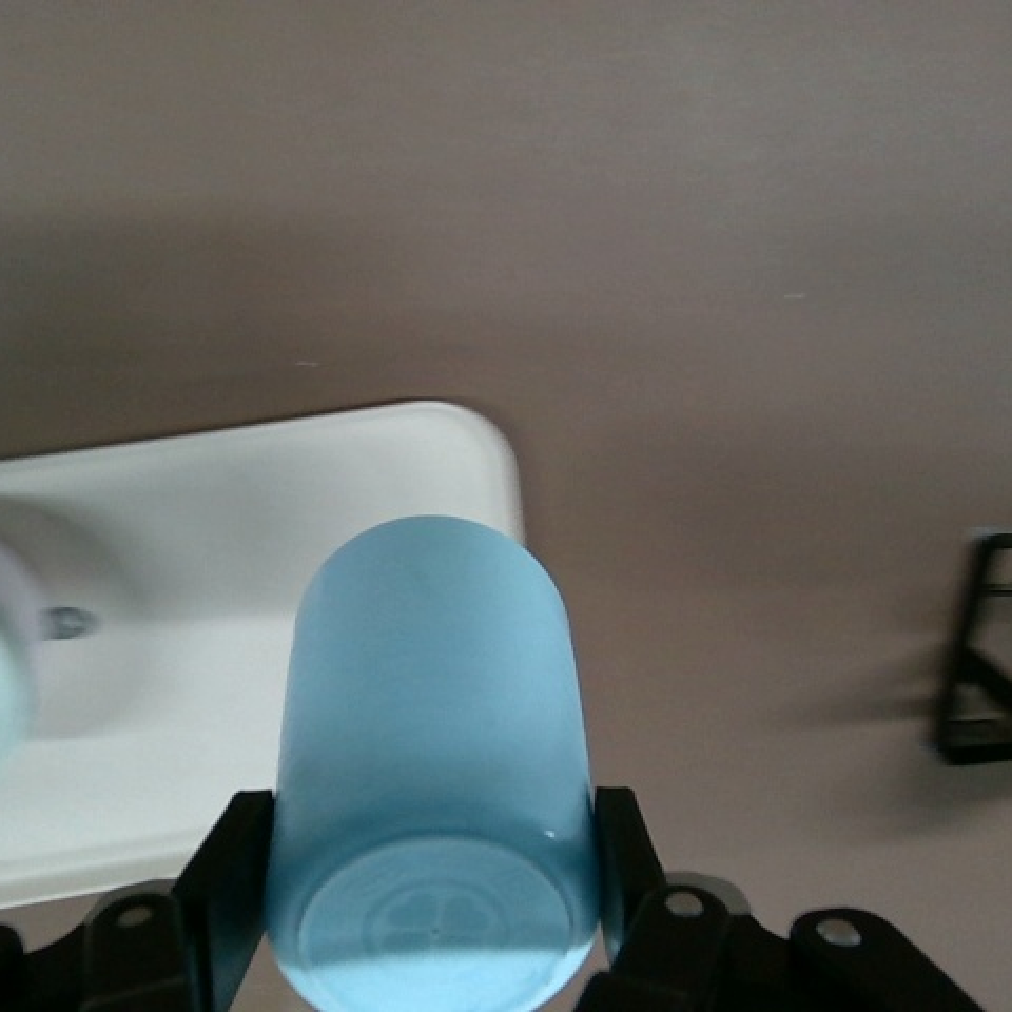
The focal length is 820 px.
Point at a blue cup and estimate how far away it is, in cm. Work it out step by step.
Location: (429, 717)
Opposite edges: (279, 764), (587, 764)
Size in the image = 587 - 279 = 308 px
Real size ≈ 5.6 cm
Depth = focal length × real size / size in the image = 820 × 5.6 / 308 = 14.9 cm
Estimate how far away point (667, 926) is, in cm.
10.7
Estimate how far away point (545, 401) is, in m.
0.34
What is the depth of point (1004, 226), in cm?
33.8
